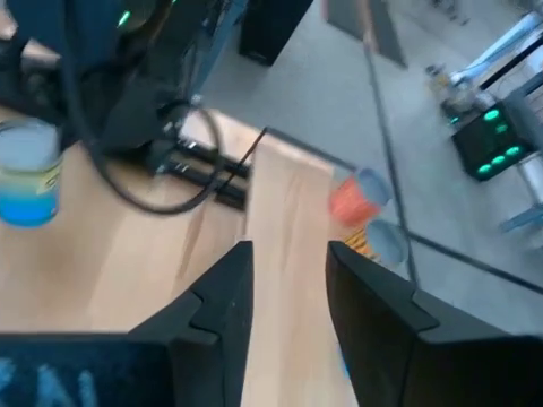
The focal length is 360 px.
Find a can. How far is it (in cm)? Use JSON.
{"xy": [22, 140], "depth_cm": 34.5}
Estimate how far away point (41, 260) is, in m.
0.436
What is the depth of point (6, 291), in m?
0.402
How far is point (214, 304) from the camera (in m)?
0.068
